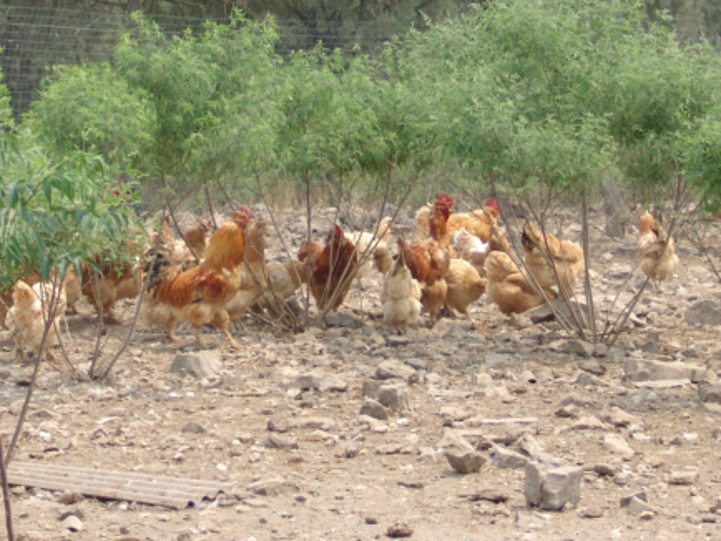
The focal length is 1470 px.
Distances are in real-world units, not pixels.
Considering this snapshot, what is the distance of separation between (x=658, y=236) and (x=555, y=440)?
3848 mm

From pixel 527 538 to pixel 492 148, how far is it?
3.72 m

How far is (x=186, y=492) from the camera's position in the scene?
812 cm

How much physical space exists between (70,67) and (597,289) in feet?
20.2

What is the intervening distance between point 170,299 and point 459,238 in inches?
128

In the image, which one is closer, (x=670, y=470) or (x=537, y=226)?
(x=670, y=470)

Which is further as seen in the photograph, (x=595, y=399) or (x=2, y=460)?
(x=595, y=399)

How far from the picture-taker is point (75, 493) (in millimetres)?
7990

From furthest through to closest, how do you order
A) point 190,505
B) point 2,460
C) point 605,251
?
point 605,251 > point 190,505 > point 2,460

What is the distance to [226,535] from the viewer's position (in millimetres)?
7515

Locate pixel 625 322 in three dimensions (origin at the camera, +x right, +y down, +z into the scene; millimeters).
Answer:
(2138, 408, 12321)

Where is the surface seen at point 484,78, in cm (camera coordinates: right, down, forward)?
(89, -139, 1069)

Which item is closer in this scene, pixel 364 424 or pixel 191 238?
pixel 364 424

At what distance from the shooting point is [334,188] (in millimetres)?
13985

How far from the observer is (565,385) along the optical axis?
1088cm

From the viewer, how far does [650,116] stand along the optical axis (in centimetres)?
1062

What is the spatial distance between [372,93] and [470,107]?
146 centimetres

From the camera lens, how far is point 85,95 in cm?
1020

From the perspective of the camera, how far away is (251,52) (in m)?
11.5

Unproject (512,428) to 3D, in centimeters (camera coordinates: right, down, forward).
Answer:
(94, 99, 952)

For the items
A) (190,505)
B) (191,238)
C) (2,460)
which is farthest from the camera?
(191,238)

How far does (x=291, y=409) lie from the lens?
32.8 feet

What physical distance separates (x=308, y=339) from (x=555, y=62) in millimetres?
3078
